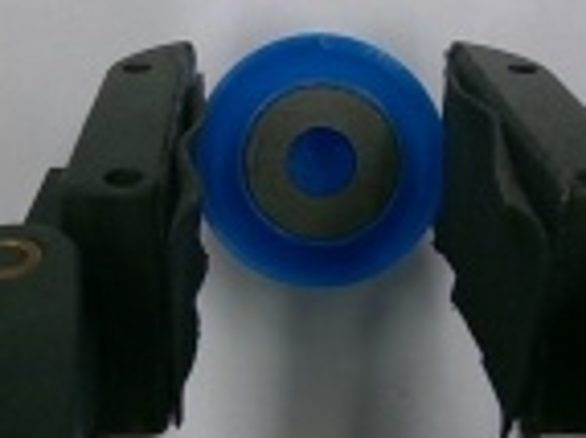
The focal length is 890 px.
straight-line distance the small blue wheel near (x=325, y=182) to the surface at (x=362, y=51): 1.5 cm
the small blue wheel near (x=325, y=182) distance from viewpoint: 9.5 cm
range to the surface at (x=362, y=51): 9.4 cm
